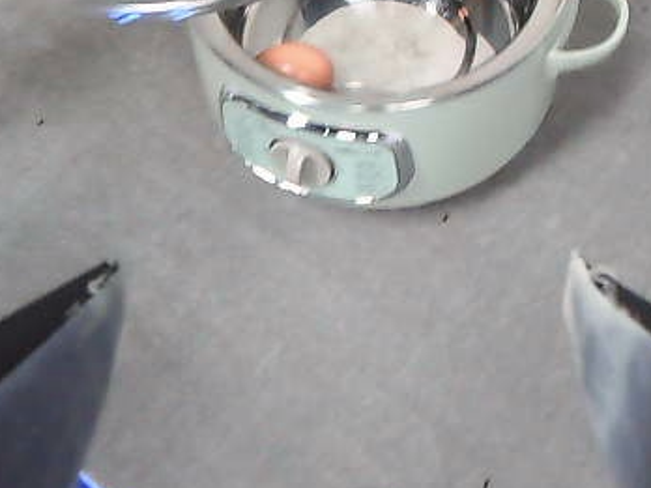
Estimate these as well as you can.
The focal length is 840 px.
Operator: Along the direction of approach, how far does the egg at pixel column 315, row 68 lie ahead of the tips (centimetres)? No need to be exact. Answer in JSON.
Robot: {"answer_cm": 40}
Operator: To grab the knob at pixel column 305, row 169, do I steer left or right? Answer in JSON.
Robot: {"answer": "left"}
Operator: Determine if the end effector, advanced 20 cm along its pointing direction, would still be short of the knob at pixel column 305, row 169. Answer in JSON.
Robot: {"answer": true}
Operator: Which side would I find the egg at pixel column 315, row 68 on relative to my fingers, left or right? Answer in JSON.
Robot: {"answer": "left"}
